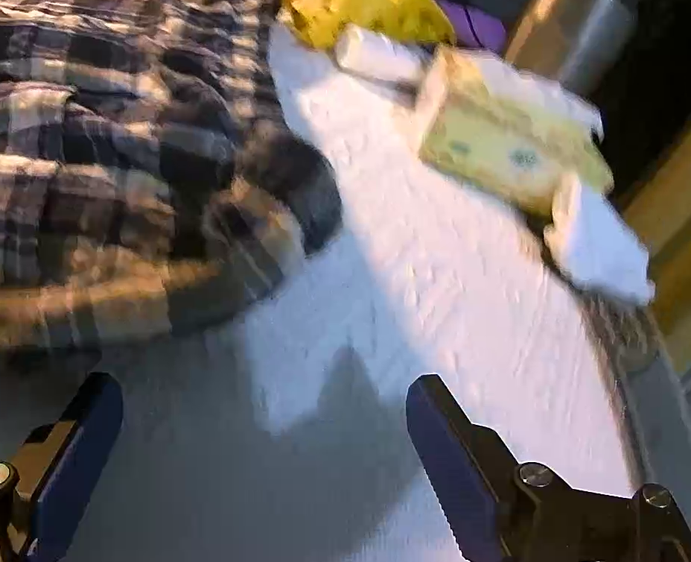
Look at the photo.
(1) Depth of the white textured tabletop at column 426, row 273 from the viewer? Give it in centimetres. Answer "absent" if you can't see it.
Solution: 20.3 cm.
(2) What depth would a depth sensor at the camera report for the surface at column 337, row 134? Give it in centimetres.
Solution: 24.7 cm.
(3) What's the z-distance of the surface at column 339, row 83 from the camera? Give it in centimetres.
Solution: 29.0 cm.
